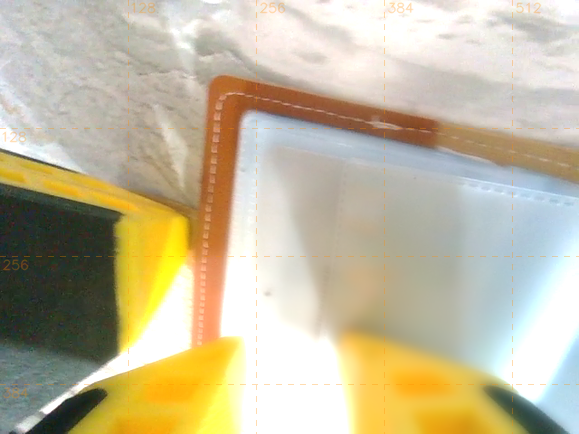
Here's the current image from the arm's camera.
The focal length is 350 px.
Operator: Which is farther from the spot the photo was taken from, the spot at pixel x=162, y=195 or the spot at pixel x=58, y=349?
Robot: The spot at pixel x=162, y=195.
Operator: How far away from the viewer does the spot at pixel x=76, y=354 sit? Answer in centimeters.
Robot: 7.8 cm.
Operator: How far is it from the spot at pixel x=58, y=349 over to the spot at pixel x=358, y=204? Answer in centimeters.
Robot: 7.4 cm.
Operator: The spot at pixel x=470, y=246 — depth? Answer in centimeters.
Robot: 7.7 cm.
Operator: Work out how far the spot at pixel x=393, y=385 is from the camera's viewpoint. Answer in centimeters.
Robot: 6.6 cm.
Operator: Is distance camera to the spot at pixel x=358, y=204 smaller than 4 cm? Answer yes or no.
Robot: No.
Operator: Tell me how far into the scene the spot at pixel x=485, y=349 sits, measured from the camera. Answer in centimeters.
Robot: 8.2 cm.
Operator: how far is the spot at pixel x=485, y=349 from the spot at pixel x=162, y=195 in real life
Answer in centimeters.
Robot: 10.2 cm.
